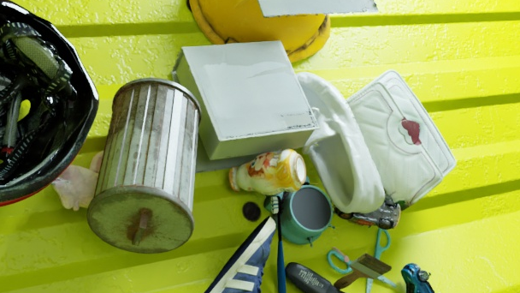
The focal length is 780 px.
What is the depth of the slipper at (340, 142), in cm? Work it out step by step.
Edges: (300, 72), (364, 213)
True span parallel to the image plane ~ 23.5 cm
Span in pixels = sqrt((364 - 300)**2 + (213 - 72)**2) = 155 px
Distance from the camera = focal length * true span / span in pixels = 780 * 23.5 / 155 = 118.3 cm
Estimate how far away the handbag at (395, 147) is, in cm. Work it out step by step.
Edges: (366, 85), (430, 191)
True span parallel to the image plane ~ 20.0 cm
Span in pixels = sqrt((430 - 366)**2 + (191 - 85)**2) = 124 px
Distance from the camera = focal length * true span / span in pixels = 780 * 20.0 / 124 = 125.8 cm
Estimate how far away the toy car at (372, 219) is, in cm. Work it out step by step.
Edges: (339, 217), (401, 207)
True span parallel to the image plane ~ 9.9 cm
Span in pixels = sqrt((401 - 339)**2 + (217 - 207)**2) = 63 px
Distance from the camera = focal length * true span / span in pixels = 780 * 9.9 / 63 = 122.6 cm
